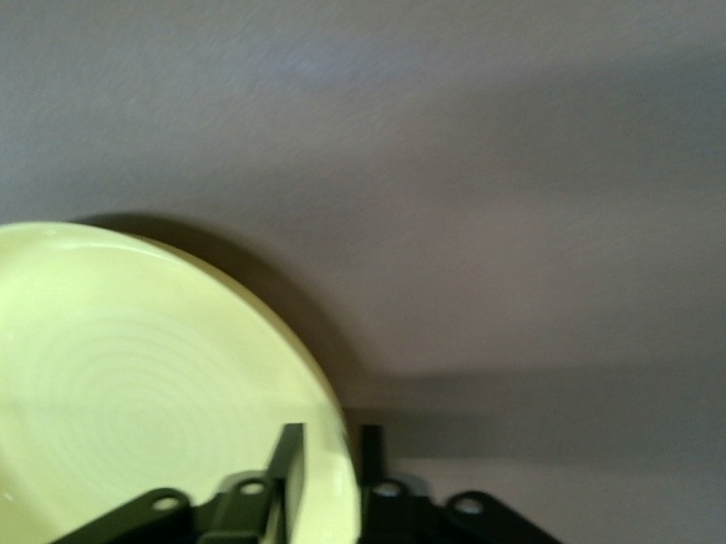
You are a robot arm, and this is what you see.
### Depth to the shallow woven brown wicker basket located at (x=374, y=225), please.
No shallow woven brown wicker basket in view.

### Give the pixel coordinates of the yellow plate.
(x=127, y=379)

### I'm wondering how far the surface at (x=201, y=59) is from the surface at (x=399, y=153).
2.6in.

